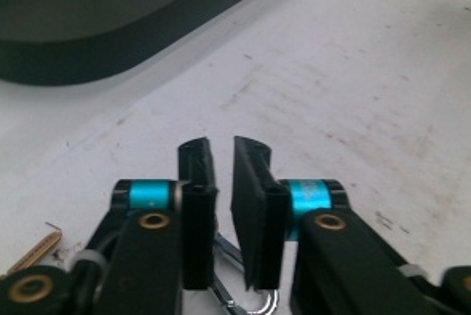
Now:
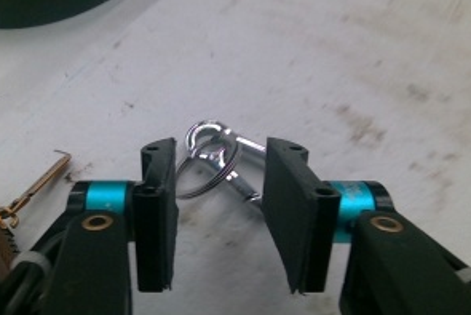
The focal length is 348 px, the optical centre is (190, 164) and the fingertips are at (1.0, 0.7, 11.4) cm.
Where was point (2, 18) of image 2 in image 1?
[13, 73]
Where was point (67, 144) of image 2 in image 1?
[60, 218]
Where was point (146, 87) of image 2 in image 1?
[143, 171]
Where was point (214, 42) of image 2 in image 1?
[212, 137]
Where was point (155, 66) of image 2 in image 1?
[154, 151]
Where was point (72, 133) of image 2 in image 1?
[66, 207]
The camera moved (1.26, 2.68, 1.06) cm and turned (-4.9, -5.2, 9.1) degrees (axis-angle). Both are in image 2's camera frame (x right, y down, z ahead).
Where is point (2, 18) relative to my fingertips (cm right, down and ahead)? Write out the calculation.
Match in image 1: (13, 73)
Lens distortion: small
With the camera's turn undone = (13, 73) rotated by (4.9, 5.2, -9.1) degrees = (34, 72)
Disparity in y = 72 - 18 = 54 px
Pixels from centre = 72 - 164 = -92 px
Depth = (focal length · move down - pixels from centre · move ahead) / disparity = (348 · 2.68 - (-92) · 1.06) / 54 = (932.64 - (-97.52)) / 54 = 1030.16 / 54 = 19.1 cm
Right of the camera = (x - centre x) · depth / focal length = (2 - 190) · 19.1 / 348 = -10.3 cm
Down from the camera = (y - centre y) · depth / focal length = (18 - 164) · 19.1 / 348 = -8.0 cm
Offset = (right, down, depth) - fingertips = (-10.3, -8.0, 19.1) - (1.0, 0.7, 11.4) = (-11.3, -8.7, 7.7) cm
Between the fingers? no
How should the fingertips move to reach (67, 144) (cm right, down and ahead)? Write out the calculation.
Match in image 1: (60, 218)
Lens distortion: small
With the camera's turn undone = (60, 218) rotated by (4.9, 5.2, -9.1) degrees = (103, 203)
Disparity in y = 203 - 144 = 59 px
Pixels from centre = 203 - 164 = 39 px
Depth = (focal length · move down - pixels from centre · move ahead) / disparity = (348 · 2.68 - 39 · 1.06) / 59 = (932.64 - 41.34) / 59 = 891.3 / 59 = 15.1 cm
Right of the camera = (x - centre x) · depth / focal length = (67 - 190) · 15.1 / 348 = -5.3 cm
Down from the camera = (y - centre y) · depth / focal length = (144 - 164) · 15.1 / 348 = -0.9 cm
Offset = (right, down, depth) - fingertips = (-5.3, -0.9, 15.1) - (1.0, 0.7, 11.4) = (-6.3, -1.6, 3.7) cm
Between the fingers? no
